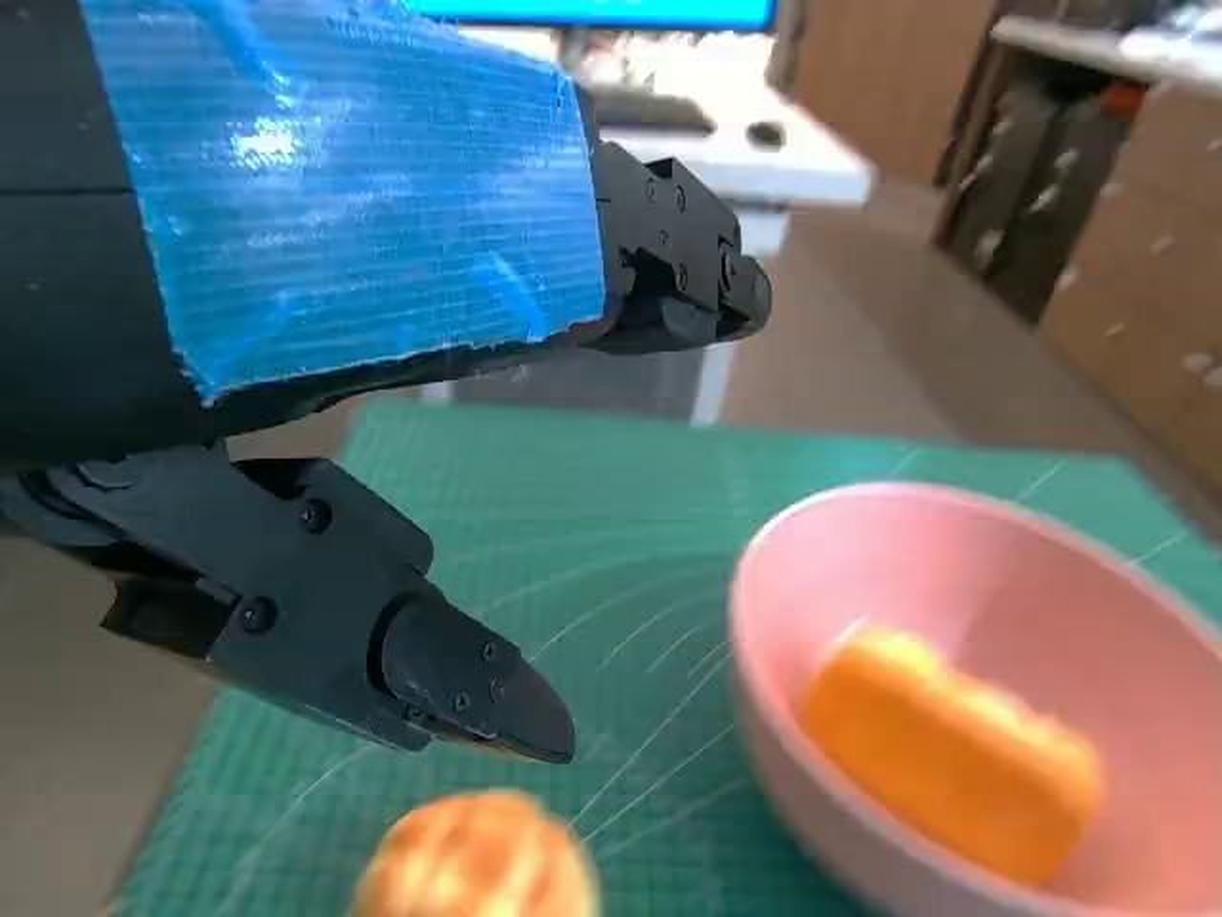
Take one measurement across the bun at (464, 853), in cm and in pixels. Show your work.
Physical span ≈ 6.9 cm
Opposite edges: (373, 853), (585, 853)
Span in the image = 585 - 373 = 212 px
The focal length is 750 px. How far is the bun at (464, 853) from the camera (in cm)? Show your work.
Depth = focal length · physical span / span in the image = 750 · 6.9 / 212 = 24.4 cm
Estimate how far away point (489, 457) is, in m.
0.50
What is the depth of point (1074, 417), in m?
1.98
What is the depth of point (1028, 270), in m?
2.49
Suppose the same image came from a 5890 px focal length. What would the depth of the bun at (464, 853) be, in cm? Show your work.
Depth = focal length · physical span / span in the image = 5890 · 6.9 / 212 = 191.7 cm
